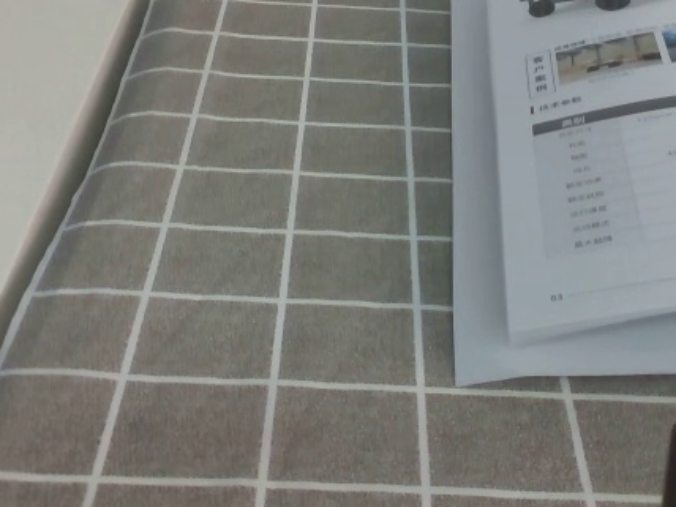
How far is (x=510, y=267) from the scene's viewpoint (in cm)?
33.8

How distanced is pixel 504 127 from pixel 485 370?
122mm

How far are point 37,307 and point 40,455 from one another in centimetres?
6.6

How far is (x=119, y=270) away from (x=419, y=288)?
0.366ft

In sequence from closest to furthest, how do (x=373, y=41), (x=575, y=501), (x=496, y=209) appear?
(x=575, y=501), (x=496, y=209), (x=373, y=41)

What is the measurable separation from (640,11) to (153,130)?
224 millimetres

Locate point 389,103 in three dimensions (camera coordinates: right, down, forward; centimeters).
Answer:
(2.5, -7.2, 45.4)

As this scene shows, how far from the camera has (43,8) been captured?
513 millimetres

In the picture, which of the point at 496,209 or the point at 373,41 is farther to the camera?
the point at 373,41

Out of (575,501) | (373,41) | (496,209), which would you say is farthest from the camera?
(373,41)

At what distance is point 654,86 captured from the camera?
0.380 meters

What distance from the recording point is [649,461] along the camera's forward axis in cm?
29.6

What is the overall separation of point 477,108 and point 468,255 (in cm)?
10.4

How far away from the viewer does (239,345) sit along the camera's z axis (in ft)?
1.080

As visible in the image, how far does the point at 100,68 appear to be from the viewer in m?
0.467

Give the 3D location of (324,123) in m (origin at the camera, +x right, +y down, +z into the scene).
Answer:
(-0.006, -0.060, 0.439)

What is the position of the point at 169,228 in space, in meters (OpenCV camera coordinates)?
(-0.066, -0.010, 0.377)

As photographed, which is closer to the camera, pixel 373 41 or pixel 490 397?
pixel 490 397

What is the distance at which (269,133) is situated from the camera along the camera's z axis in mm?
430

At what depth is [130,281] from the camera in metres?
0.352

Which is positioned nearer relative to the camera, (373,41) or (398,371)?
(398,371)

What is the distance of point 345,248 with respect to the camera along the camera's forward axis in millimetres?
370

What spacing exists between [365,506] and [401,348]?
2.59 inches
